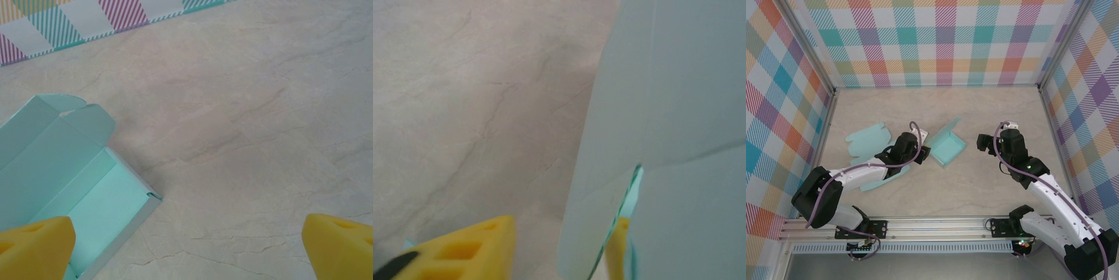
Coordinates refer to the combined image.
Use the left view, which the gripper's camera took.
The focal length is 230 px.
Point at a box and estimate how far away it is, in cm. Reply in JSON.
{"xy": [59, 169], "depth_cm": 27.2}
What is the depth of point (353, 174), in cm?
26.2
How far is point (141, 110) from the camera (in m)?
0.394
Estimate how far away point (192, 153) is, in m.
0.330
